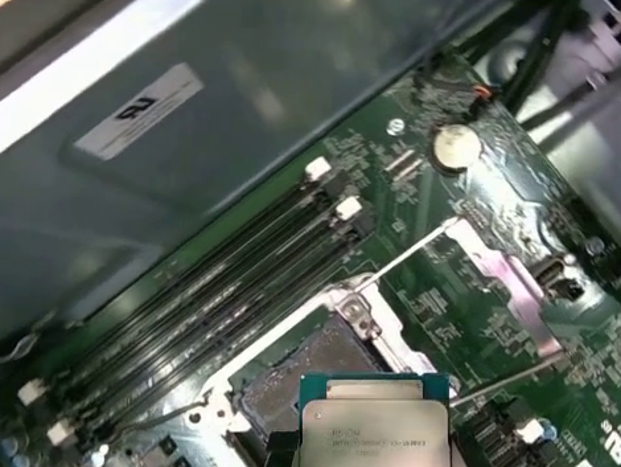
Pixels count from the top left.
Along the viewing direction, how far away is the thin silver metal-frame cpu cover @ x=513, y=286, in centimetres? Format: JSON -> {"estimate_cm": 22.1}
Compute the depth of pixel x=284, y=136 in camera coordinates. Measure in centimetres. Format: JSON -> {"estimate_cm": 20.8}
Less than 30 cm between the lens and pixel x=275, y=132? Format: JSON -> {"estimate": true}
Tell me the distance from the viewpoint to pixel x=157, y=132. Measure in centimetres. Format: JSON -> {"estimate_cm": 13.9}
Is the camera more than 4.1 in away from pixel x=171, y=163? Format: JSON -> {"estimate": true}
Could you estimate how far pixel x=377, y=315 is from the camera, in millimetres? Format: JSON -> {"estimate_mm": 218}
